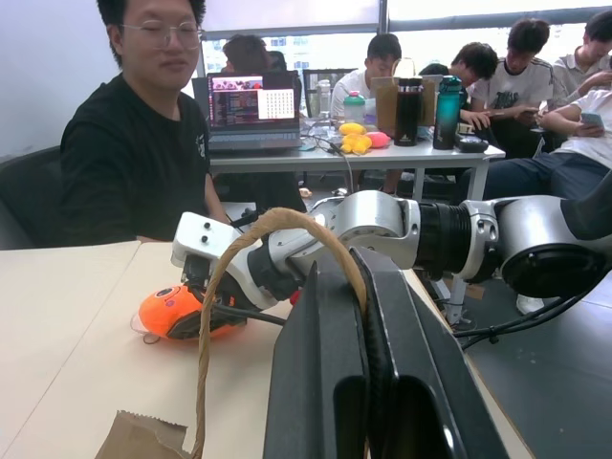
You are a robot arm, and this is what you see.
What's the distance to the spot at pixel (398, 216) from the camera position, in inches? Estimated at 12.9 inches.
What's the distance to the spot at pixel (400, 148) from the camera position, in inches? Estimated at 45.0 inches.
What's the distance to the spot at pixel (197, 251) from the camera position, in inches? Estimated at 13.4 inches.
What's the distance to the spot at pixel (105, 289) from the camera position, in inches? Estimated at 22.1 inches.
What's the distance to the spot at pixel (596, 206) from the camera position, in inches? Estimated at 11.3 inches.
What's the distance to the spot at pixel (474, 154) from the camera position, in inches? Estimated at 41.8 inches.
